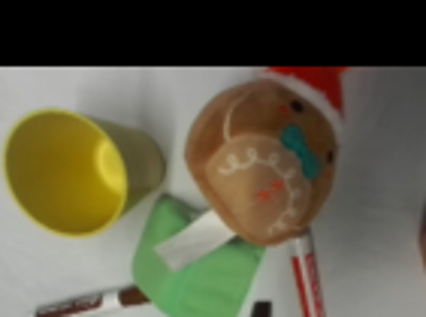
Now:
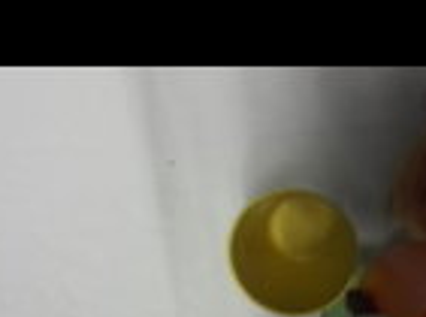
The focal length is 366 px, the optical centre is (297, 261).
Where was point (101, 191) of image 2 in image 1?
out of view
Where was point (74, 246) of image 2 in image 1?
out of view
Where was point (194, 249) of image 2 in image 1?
hidden
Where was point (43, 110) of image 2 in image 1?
out of view
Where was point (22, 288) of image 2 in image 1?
out of view
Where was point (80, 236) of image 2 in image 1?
out of view
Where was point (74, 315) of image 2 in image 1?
out of view
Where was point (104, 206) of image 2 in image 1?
out of view
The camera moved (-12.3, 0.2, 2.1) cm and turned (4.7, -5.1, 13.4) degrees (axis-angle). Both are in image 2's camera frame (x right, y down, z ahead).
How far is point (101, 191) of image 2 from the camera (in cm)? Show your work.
Same point in image 1: out of view, so can't triangulate
Depth by eye ≈ 29.7 cm
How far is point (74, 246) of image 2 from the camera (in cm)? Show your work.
Same point in image 1: out of view, so can't triangulate
Depth by eye ≈ 31.2 cm
